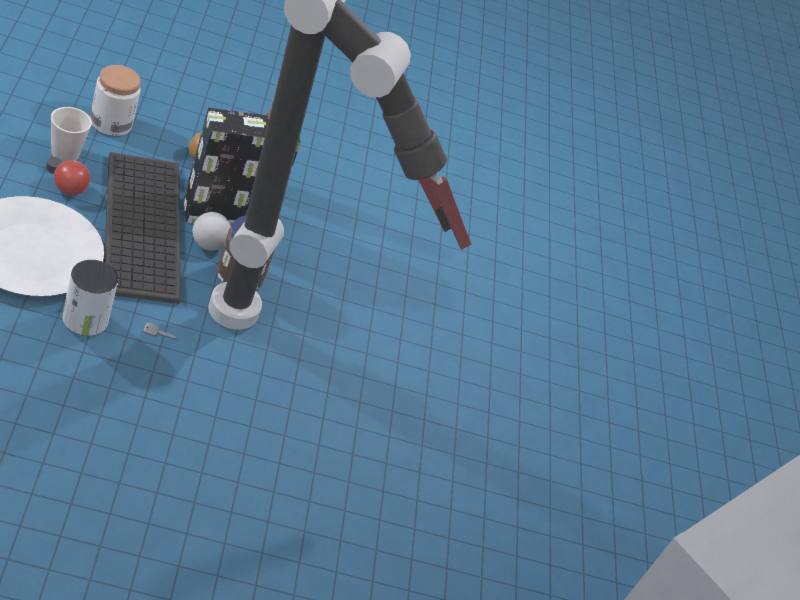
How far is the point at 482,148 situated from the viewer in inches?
111.89

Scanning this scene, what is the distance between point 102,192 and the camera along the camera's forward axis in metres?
2.378

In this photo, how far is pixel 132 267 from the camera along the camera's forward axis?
225.3 centimetres

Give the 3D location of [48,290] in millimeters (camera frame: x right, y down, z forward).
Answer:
(-577, -16, 2154)

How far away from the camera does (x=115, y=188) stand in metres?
2.371

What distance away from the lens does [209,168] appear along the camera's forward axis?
2.306 metres

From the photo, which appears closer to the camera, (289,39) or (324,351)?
(289,39)

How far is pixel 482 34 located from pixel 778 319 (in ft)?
3.271

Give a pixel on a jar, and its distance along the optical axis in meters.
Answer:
(115, 100), 2.427 meters

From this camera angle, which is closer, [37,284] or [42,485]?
[42,485]

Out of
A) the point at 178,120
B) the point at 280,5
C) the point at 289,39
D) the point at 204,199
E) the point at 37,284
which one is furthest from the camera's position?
the point at 280,5

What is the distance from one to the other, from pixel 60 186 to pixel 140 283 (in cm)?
24.9

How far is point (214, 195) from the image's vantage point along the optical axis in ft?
7.727

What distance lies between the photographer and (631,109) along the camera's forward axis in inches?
123.80

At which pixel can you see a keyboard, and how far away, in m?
(143, 227), 2.328 m

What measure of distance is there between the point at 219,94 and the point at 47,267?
0.643 metres

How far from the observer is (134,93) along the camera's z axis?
8.014ft

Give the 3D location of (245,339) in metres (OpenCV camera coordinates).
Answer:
(-0.264, 0.067, 2.238)

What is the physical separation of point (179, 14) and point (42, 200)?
71.9cm
